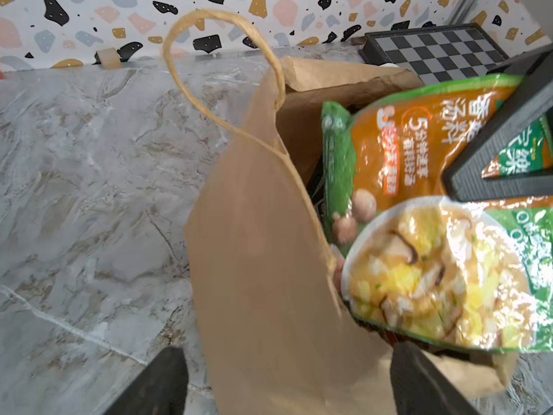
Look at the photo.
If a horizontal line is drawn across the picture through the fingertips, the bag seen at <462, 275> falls above it.
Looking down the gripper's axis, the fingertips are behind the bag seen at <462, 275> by 4.3 cm.
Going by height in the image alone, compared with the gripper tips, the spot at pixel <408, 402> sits lower.
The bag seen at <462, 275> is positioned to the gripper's right.
